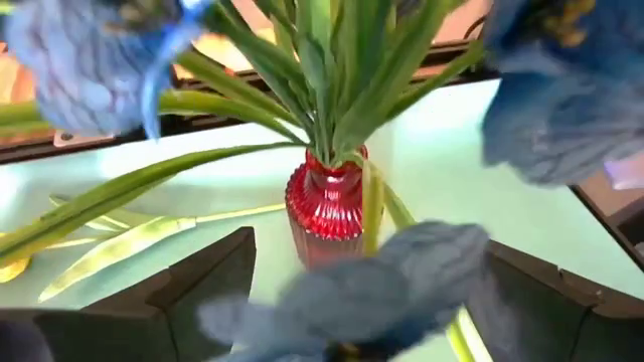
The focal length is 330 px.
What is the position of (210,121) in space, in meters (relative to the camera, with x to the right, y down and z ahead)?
(-0.101, -0.055, 0.286)

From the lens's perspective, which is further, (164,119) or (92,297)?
(164,119)

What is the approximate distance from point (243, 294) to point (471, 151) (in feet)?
0.965

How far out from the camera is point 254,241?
4.09 inches

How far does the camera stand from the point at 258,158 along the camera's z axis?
0.294 m

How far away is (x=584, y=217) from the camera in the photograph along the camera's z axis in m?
0.289

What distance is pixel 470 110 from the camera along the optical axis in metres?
0.355

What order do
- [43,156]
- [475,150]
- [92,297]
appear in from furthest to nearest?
[475,150] > [43,156] > [92,297]

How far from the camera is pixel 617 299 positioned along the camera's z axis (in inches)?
2.39

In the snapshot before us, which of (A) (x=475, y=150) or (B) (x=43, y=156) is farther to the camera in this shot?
(A) (x=475, y=150)

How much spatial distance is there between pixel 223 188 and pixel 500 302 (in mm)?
238

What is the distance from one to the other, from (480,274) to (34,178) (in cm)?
32.6

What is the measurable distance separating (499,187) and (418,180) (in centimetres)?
7.7

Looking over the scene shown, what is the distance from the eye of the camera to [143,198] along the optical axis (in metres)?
0.266

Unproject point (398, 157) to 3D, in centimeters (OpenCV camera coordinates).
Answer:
(7.1, -2.5, 31.3)

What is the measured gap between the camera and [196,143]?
279 mm

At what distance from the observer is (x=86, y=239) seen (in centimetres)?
24.3
